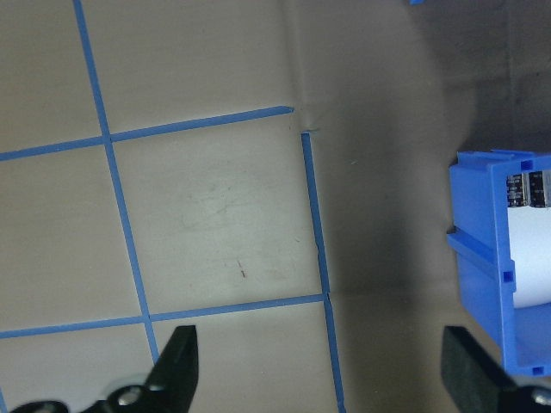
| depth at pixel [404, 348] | 516 mm |
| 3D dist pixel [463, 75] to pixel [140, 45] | 374 mm |
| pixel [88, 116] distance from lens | 488 mm |
